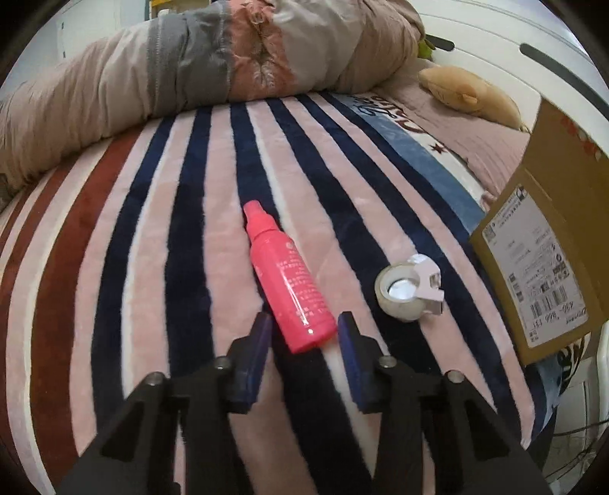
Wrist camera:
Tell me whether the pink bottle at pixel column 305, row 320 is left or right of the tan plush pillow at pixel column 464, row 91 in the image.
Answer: Left
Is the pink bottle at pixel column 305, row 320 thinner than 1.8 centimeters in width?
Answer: No
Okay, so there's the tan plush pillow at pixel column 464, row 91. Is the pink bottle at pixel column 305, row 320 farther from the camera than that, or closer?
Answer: Closer
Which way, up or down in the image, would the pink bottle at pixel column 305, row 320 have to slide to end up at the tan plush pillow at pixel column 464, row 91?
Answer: Up
